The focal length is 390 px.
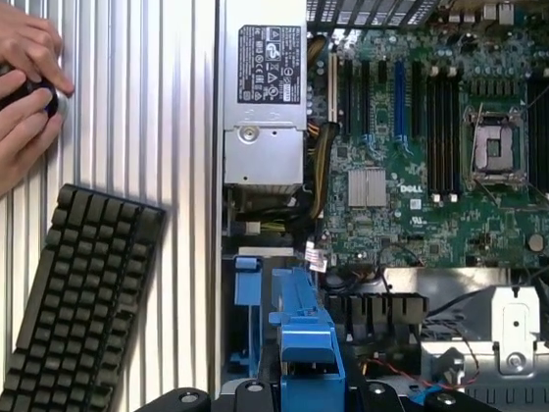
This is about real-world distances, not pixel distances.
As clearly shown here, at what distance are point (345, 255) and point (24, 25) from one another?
0.464 meters

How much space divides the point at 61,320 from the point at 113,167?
188mm

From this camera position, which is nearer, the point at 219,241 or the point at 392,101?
the point at 219,241

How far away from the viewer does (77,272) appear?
1.446ft

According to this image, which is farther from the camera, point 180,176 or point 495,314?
point 180,176

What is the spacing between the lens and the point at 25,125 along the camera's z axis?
0.412 m

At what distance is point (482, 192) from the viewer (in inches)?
18.13

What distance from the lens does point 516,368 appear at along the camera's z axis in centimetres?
37.0

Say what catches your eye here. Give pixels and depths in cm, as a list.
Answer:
- blue carrier [307, 360]: 11.2 cm
- black keyboard [75, 303]: 44.0 cm
- motherboard [433, 145]: 45.9 cm

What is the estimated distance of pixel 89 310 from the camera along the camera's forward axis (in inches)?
17.17

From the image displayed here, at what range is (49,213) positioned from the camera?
0.473 m

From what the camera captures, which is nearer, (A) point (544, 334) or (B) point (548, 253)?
(A) point (544, 334)

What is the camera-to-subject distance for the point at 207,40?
0.476 m

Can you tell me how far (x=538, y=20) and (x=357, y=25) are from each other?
22.2 cm

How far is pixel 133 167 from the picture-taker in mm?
472

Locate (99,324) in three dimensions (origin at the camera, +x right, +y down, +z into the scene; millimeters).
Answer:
(-198, 134, 434)

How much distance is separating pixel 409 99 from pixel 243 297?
314mm

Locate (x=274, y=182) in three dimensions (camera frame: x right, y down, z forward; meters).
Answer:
(0.000, -0.018, 0.309)
